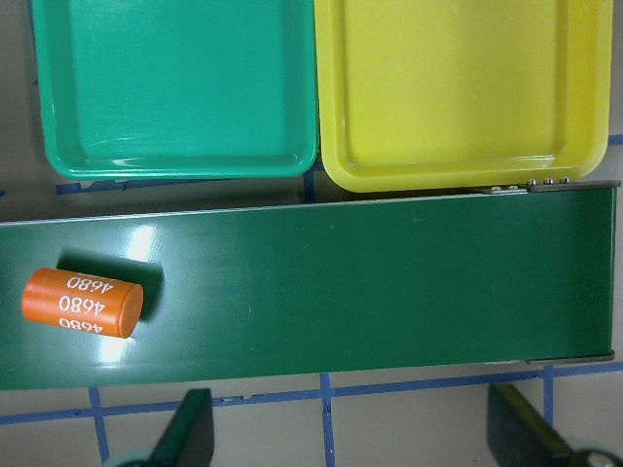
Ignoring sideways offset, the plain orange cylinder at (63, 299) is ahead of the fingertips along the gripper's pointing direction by 210 mm.
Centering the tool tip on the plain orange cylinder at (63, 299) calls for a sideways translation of 218 mm left.
